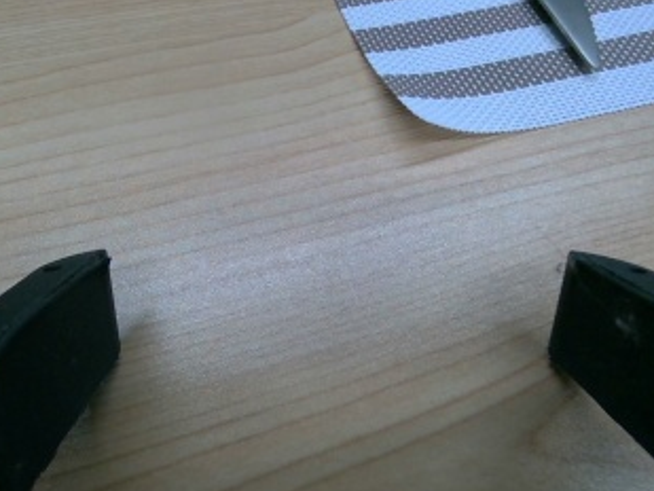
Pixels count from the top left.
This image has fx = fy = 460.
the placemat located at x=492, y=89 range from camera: 133mm
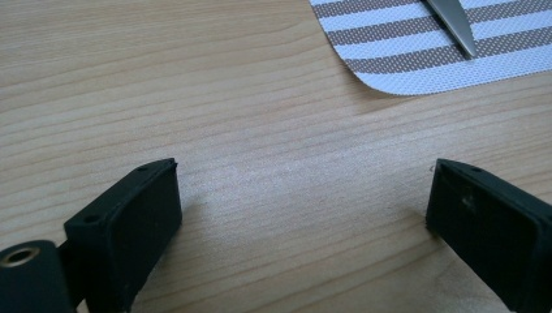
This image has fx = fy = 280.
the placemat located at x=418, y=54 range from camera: 135mm
